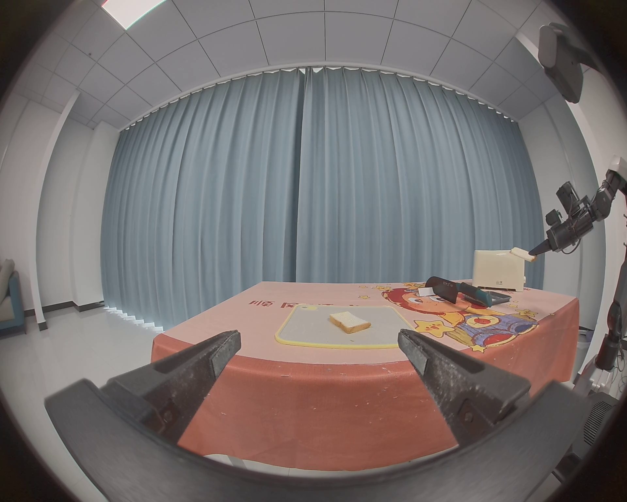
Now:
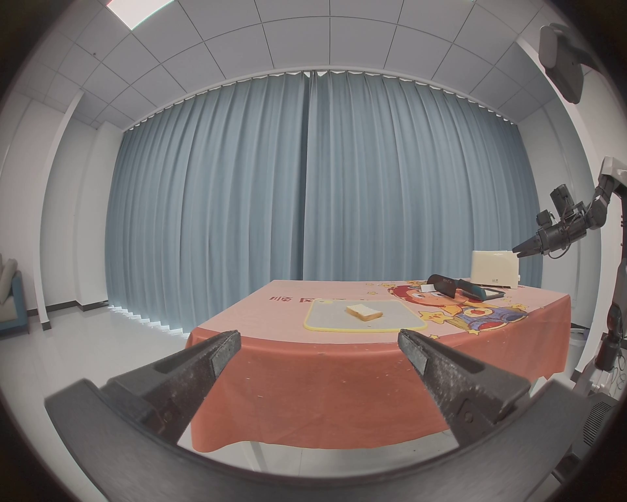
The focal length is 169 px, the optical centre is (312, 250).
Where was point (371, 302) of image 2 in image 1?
[360, 309]
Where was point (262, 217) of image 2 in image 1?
[255, 216]
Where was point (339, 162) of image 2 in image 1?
[334, 160]
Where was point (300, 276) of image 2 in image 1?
[292, 277]
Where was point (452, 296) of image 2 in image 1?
[453, 301]
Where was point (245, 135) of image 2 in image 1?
[238, 133]
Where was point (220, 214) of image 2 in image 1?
[213, 214]
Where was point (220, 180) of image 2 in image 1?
[213, 179]
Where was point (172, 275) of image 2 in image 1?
[165, 276]
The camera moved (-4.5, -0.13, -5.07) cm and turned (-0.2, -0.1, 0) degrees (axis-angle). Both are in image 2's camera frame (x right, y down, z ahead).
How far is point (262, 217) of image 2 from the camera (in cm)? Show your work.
Match in image 1: (255, 216)
Lens distortion: small
With the camera's turn undone = (255, 216) rotated by (0.2, 0.1, 0) degrees = (255, 215)
Disparity in x = 255 − 262 = -7 px, too small to triangulate
Estimated depth ≈ 133.9 cm
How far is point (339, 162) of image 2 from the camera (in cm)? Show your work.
Match in image 1: (334, 160)
Lens distortion: too large to triangulate
Estimated depth ≈ 130.9 cm
